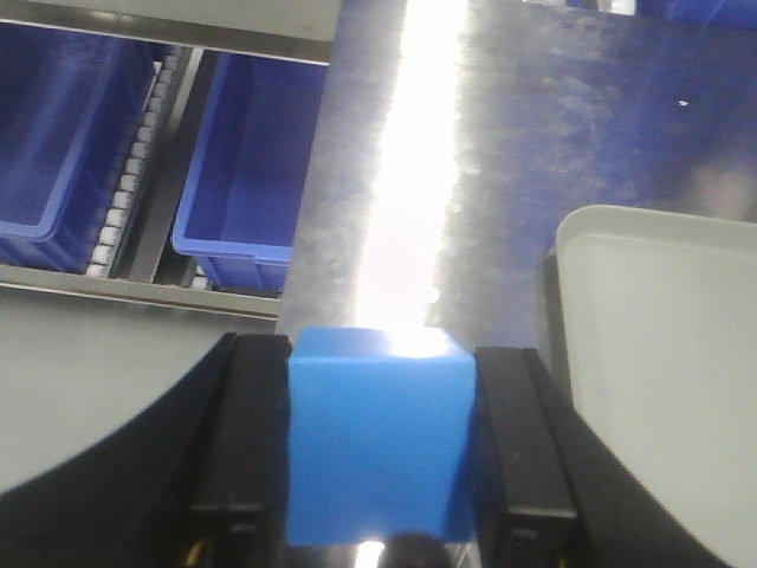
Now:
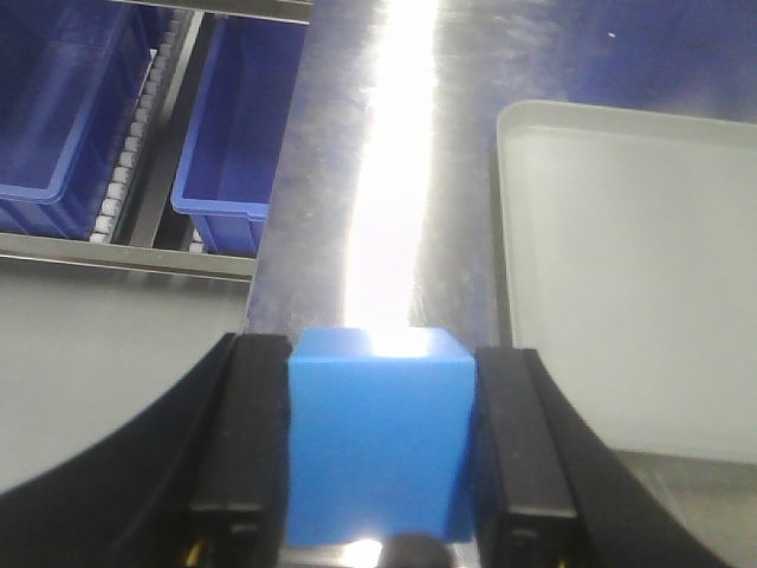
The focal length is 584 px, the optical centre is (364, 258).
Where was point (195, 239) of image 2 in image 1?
[199, 273]
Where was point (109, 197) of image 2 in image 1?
[108, 224]
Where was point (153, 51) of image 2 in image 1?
[157, 64]
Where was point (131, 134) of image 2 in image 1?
[133, 155]
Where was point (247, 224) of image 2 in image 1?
[254, 266]
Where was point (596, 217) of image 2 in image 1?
[679, 362]
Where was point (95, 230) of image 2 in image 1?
[92, 261]
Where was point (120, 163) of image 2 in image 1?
[120, 187]
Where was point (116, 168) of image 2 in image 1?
[116, 193]
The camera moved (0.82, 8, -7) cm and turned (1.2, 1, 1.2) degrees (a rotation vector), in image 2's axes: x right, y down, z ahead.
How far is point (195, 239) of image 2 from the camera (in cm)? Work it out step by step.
Match in image 1: (199, 273)
Lens distortion: small
With the camera's turn undone = (199, 273) rotated by (-1.2, -1, -1.2) degrees = (188, 289)
Shift in y = 289 - 239 = 50 px
Pixels from centre = 289 - 258 = 31 px
Depth = (focal length * move down - pixels from centre * move ahead) / shift = (584 * 8 - 31 * (-7)) / 50 = (4672 - (-217)) / 50 = 4889 / 50 = 97.8 cm
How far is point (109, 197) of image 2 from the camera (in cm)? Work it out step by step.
Match in image 1: (108, 224)
Lens distortion: small
With the camera's turn undone = (108, 224) rotated by (-1.2, -1, -1.2) degrees = (95, 242)
Shift in y = 242 - 197 = 45 px
Pixels from centre = 242 - 258 = -16 px
Depth = (focal length * move down - pixels from centre * move ahead) / shift = (584 * 8 - (-16) * (-7)) / 45 = (4672 - 112) / 45 = 4560 / 45 = 101.3 cm
